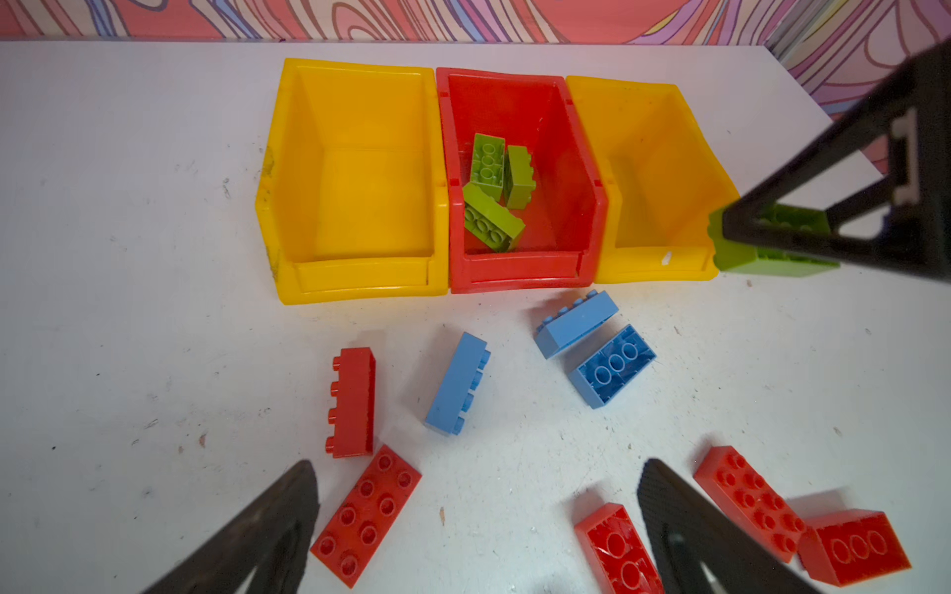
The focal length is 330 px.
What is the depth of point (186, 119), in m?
0.328
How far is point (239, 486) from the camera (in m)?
0.212
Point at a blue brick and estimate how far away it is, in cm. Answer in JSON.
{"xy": [463, 374], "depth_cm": 23.0}
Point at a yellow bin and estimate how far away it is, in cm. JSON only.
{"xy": [351, 205], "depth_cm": 30.8}
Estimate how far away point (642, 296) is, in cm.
31.6
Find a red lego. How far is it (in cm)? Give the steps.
Position in the image: (348, 541)
Opposite edges: (345, 500), (387, 530)
Span in the image = √((387 - 345)² + (530 - 500)²) = 52 px
True span ≈ 3.1 cm
Distance from the camera = focal length × true span / span in the image = 330 × 3.1 / 52 = 19.7 cm
